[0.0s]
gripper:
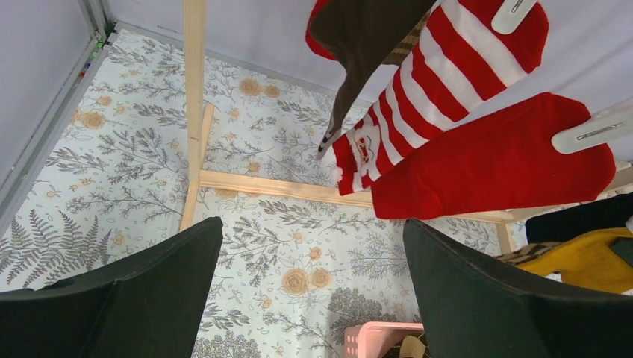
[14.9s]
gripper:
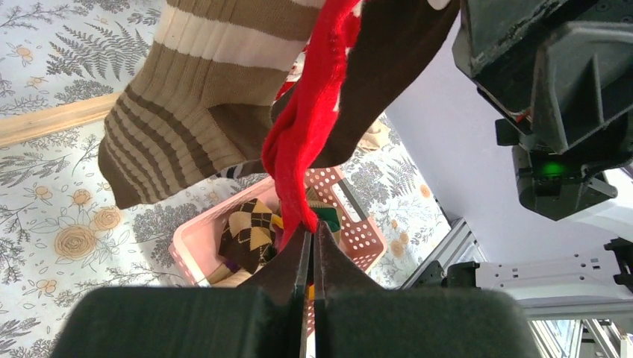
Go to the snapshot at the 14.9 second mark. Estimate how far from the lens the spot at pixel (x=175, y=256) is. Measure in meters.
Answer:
0.414 metres.
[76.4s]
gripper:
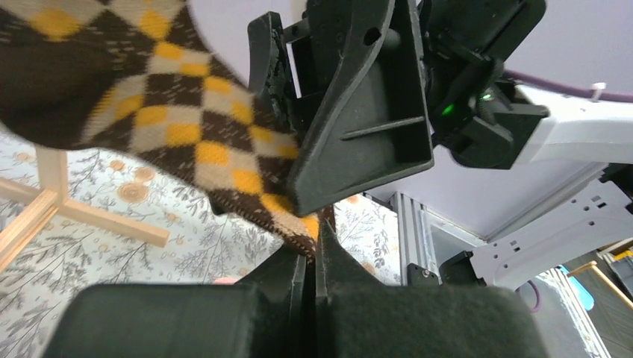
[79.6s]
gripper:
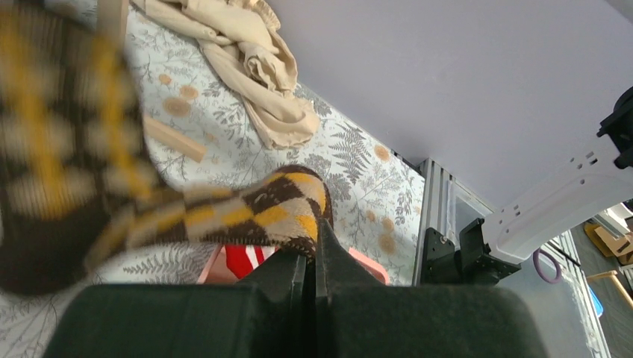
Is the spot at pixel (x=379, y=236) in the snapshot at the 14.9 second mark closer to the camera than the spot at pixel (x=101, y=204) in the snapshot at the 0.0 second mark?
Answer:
No.
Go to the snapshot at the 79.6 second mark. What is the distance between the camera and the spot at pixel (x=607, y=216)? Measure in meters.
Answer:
1.166 metres.
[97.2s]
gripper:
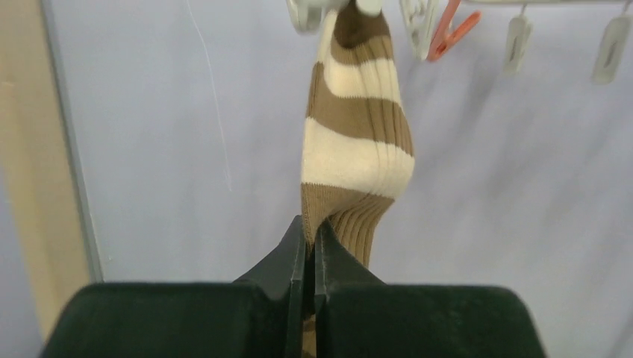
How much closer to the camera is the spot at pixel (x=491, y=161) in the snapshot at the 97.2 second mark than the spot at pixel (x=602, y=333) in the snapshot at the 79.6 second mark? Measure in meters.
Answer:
0.400 metres.
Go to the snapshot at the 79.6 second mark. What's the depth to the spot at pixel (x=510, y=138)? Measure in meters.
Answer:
0.697 metres.
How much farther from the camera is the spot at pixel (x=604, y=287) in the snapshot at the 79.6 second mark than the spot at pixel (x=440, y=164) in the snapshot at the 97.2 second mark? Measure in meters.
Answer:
2.317 metres.
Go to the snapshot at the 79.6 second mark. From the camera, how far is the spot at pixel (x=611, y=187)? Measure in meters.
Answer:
0.330 metres.
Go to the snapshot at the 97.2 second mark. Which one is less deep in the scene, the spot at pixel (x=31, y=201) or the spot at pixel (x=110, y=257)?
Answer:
The spot at pixel (x=31, y=201).
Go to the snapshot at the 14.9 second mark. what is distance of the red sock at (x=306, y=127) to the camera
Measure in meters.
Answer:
0.116 metres.
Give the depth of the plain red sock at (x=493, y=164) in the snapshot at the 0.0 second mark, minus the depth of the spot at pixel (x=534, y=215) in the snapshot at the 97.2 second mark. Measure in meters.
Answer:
-0.155 metres.
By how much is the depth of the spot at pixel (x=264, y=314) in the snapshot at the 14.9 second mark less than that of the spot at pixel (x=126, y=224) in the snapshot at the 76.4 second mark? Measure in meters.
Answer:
0.361 metres.
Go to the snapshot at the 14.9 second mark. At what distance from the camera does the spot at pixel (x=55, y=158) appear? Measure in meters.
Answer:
0.391 metres.
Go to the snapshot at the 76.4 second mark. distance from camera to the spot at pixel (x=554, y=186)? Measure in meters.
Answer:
0.738 metres.
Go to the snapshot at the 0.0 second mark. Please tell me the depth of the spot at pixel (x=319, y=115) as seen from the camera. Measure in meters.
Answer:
0.620 metres.
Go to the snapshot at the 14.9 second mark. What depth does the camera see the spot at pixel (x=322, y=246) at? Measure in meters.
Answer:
0.104 metres.
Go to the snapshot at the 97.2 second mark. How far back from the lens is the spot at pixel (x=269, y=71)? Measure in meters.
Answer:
0.377 metres.
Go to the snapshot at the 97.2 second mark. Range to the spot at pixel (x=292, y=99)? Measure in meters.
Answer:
0.386 metres.
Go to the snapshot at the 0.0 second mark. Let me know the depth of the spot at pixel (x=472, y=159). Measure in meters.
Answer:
0.264 metres.
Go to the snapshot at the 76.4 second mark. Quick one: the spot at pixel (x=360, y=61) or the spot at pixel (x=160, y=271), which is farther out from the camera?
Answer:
The spot at pixel (x=160, y=271).
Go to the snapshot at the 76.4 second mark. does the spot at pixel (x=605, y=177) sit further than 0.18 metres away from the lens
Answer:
Yes.
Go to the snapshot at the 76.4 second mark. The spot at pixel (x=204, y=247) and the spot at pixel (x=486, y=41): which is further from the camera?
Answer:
The spot at pixel (x=204, y=247).
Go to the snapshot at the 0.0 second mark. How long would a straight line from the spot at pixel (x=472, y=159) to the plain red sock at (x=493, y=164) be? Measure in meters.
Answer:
0.017 metres.
